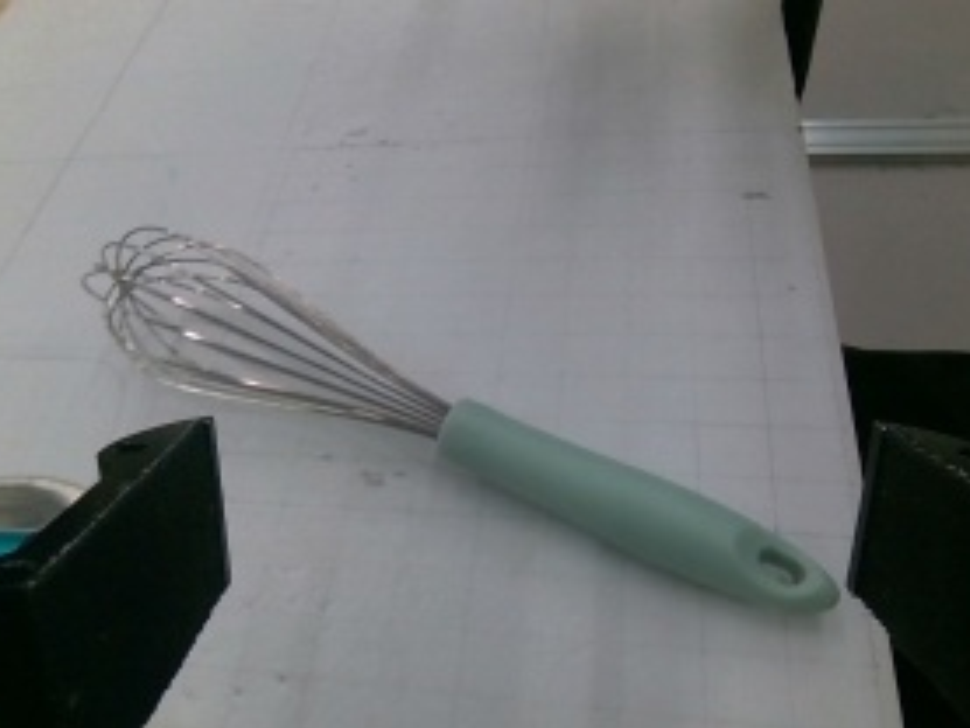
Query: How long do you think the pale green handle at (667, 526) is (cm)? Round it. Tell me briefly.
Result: Around 13 centimeters, longest side.
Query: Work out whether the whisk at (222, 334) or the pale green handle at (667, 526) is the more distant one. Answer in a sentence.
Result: It would be the whisk.
